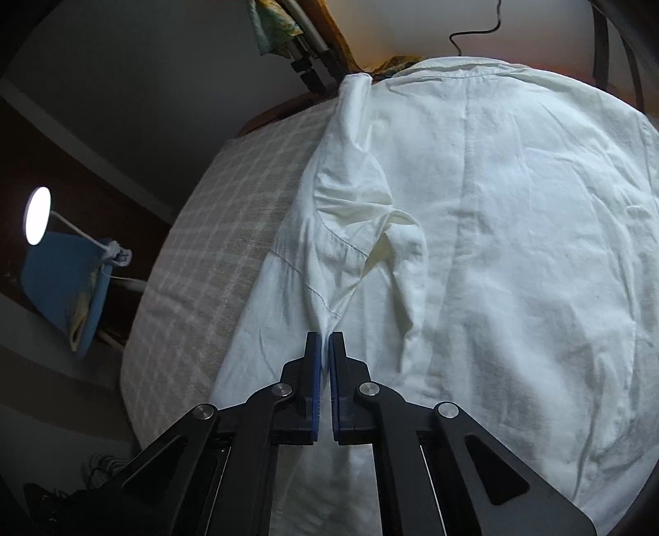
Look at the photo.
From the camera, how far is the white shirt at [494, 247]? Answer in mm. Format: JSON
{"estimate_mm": 111}
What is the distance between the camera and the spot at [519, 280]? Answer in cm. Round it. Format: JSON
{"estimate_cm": 10}
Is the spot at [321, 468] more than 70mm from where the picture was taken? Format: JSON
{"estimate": true}
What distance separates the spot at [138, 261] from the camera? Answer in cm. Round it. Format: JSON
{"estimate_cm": 123}
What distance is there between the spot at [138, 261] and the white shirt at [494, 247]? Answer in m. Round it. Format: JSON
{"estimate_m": 1.66}
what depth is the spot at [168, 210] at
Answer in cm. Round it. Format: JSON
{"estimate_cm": 137}
